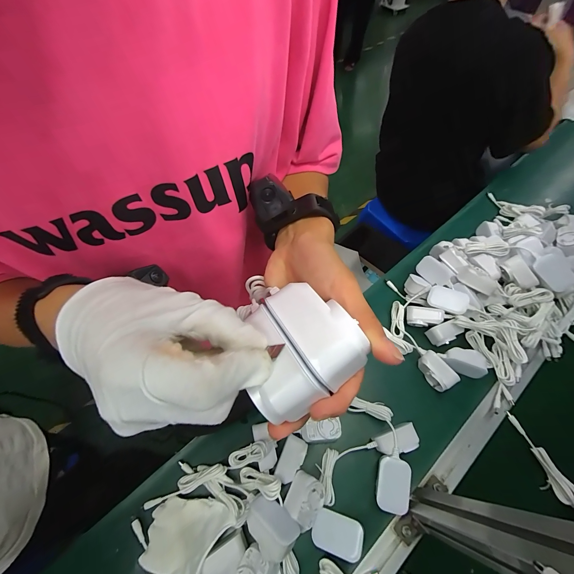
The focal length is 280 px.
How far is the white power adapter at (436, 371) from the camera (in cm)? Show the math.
Opposite edges: (420, 356), (452, 386)
Physical size ≈ 8.3 cm
Apparent size = √((452 - 420)² + (386 - 356)²) = 44 px
Depth = focal length · physical size / apparent size = 280 · 8.3 / 44 = 52.8 cm
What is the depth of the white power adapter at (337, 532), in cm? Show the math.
Opposite edges: (312, 525), (362, 546)
Physical size ≈ 7.9 cm
Apparent size = √((362 - 312)² + (546 - 525)²) = 54 px
Depth = focal length · physical size / apparent size = 280 · 7.9 / 54 = 41.0 cm
